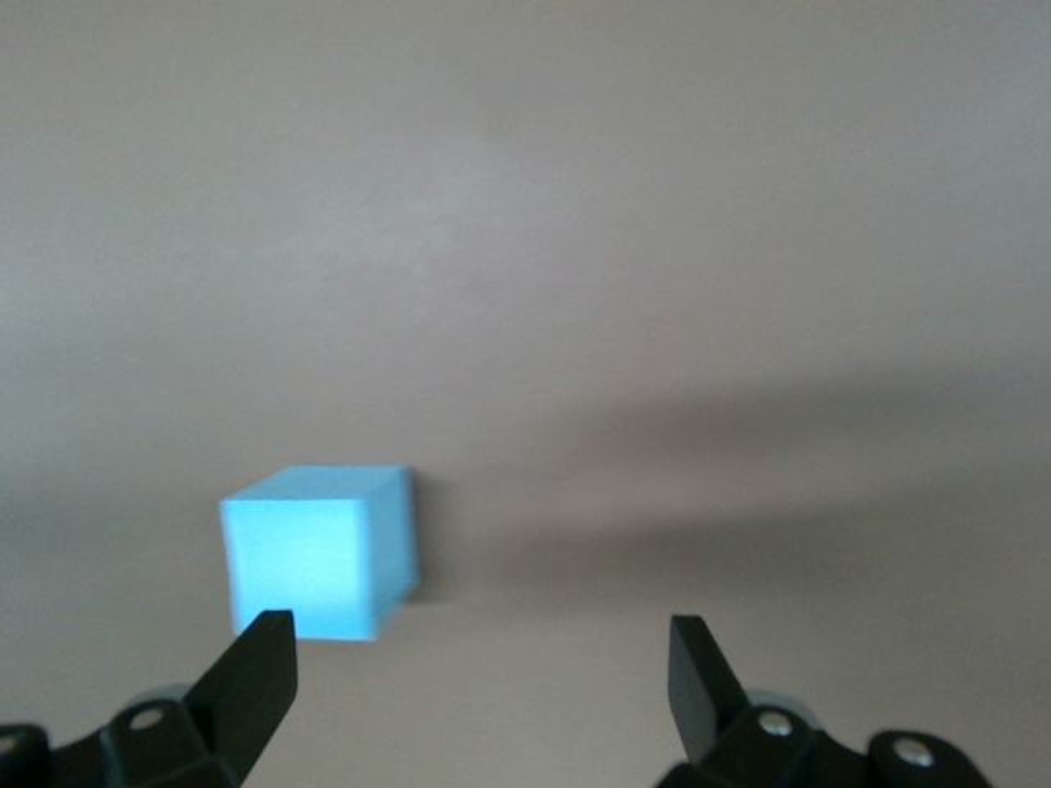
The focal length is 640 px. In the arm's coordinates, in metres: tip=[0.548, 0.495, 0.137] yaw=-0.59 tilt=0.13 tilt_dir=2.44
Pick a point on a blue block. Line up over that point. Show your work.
Blue block: pixel (317, 550)
Spot straight below the gripper: (541, 494)
Gap right in the picture ≈ -0.078 m
Gap up in the picture ≈ -0.004 m
Picture right, in the arm's axes = (cos(yaw), sin(yaw)) = (cos(-0.59), sin(-0.59)) = (0.831, -0.556)
Picture up, in the arm's axes = (-sin(yaw), cos(yaw)) = (0.556, 0.831)
Move = gap right × picture right + gap up × picture up = -0.078 × (0.831, -0.556) + (-0.004) × (0.556, 0.831) = (-0.067, 0.040) m
Goal = tip + move = (0.548, 0.495) + (-0.067, 0.040) = (0.481, 0.535) m
Distance to move = √((-0.067)² + 0.040²) = 0.078 m
Lined up before moving (within 0.02 m)? 0.078 ≥ 0.02, so no
